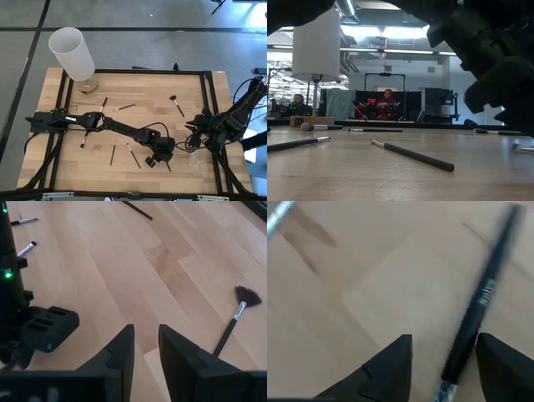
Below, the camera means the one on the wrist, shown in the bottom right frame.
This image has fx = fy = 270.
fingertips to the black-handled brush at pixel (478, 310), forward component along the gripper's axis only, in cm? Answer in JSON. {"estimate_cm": 1.0}
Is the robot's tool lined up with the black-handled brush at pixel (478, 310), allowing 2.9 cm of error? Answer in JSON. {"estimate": true}
